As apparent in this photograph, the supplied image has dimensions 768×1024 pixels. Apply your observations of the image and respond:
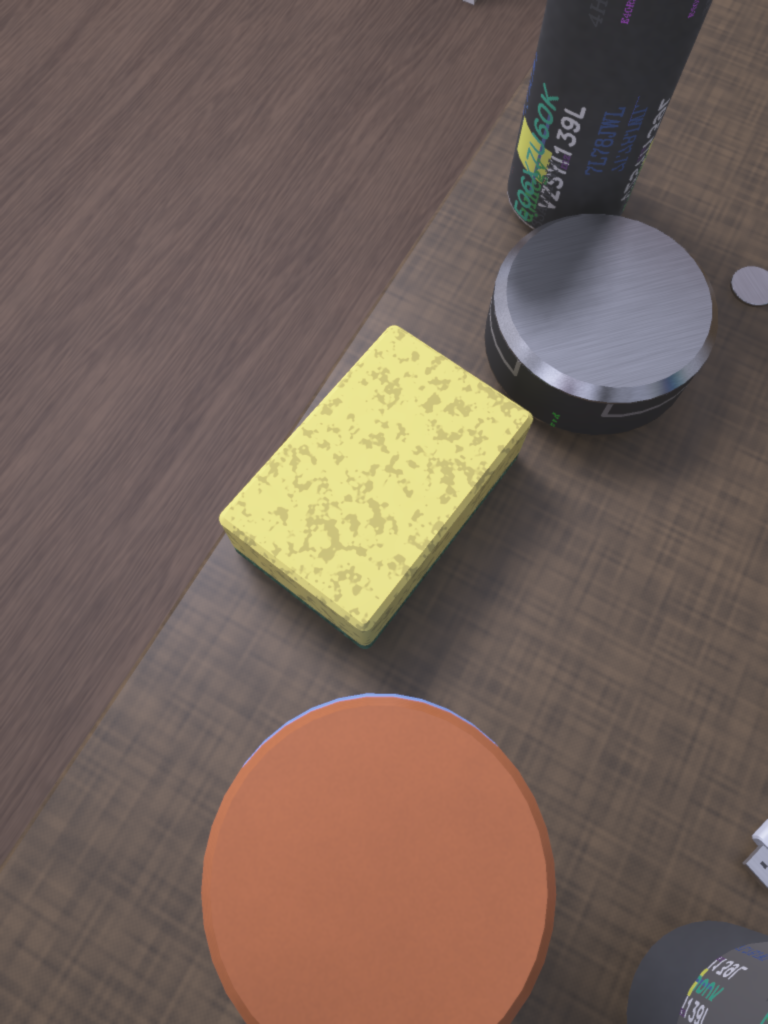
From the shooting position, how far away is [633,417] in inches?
11.49

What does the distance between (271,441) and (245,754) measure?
0.78 metres

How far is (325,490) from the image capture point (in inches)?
10.30

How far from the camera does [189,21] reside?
1.28m

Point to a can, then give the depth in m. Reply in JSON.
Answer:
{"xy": [599, 323], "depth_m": 0.285}

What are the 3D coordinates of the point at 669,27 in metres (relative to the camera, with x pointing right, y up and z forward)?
(0.091, 0.154, 0.245)

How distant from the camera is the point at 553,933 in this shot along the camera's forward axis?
0.25 meters

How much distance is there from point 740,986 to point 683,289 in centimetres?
22.6

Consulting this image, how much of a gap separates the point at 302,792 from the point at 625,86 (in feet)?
0.82

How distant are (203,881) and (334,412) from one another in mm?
167

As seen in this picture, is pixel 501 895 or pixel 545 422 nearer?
pixel 501 895

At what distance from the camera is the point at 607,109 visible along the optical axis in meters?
0.27

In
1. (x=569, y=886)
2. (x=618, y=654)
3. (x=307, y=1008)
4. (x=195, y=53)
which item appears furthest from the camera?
(x=195, y=53)

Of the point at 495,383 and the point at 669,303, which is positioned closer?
the point at 669,303

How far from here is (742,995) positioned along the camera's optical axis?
0.606ft

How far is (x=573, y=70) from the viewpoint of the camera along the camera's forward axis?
0.27m

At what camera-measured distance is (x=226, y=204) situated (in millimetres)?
1148

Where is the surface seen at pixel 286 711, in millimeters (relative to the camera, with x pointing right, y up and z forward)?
(-34, -70, 270)
